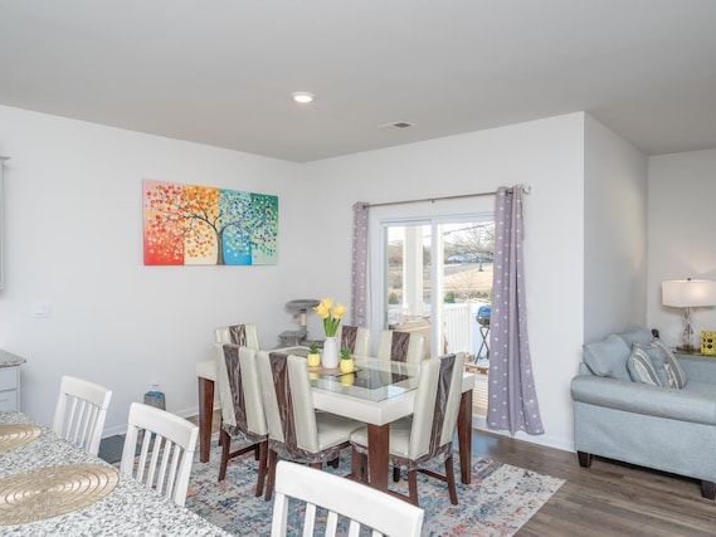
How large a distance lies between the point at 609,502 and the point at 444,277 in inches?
94.4

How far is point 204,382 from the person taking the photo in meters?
3.87

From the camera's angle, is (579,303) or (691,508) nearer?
(691,508)

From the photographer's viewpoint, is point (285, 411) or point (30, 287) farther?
point (30, 287)

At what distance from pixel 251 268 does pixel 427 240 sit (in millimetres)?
1925

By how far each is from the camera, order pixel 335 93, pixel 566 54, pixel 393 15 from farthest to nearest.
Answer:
pixel 335 93 → pixel 566 54 → pixel 393 15

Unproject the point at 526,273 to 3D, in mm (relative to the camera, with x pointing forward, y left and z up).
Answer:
(4377, -1428, -43)

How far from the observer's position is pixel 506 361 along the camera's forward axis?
440 centimetres

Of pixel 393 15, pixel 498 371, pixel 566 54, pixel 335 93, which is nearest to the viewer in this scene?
pixel 393 15

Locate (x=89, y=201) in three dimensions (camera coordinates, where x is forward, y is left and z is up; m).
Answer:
(4.40, 2.24, 0.56)

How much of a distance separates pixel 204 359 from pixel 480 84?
3624 mm

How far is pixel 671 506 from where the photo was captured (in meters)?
3.16

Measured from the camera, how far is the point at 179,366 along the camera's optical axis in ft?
16.5

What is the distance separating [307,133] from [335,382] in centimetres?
247

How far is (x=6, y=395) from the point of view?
3463 mm

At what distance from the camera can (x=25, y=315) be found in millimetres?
4055

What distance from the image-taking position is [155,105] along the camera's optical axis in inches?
152

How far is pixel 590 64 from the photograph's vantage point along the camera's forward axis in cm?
310

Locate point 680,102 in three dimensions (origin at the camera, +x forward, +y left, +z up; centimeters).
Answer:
(385, -242, 125)

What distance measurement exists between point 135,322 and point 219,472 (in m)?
1.76

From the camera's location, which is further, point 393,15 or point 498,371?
point 498,371

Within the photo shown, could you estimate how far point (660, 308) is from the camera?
5.80m

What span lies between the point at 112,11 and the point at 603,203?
3891 millimetres
